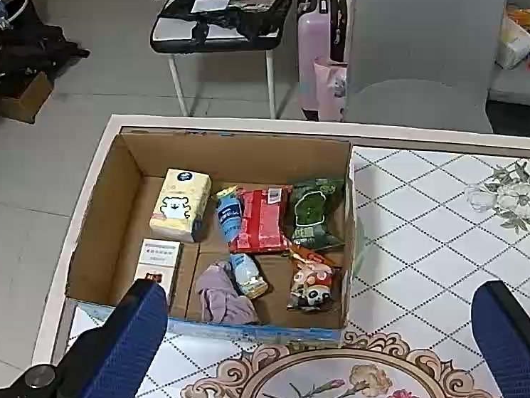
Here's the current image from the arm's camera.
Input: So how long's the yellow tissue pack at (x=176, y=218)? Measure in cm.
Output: Roughly 10.2 centimeters
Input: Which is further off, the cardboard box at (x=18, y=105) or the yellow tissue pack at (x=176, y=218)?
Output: The cardboard box
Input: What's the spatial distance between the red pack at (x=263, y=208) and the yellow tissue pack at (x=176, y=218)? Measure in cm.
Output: Roughly 12.2 centimeters
